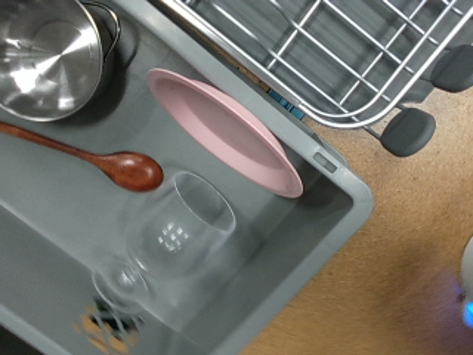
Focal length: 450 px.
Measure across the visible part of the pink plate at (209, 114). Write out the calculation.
Real size: about 15.1 cm
Edge pixels: (154, 70), (302, 191)
Size in pixels = sqrt((302 - 154)^2 + (191 - 70)^2) = 191 px
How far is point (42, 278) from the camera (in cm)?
45.1
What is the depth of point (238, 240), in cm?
49.4
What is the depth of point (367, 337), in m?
0.567
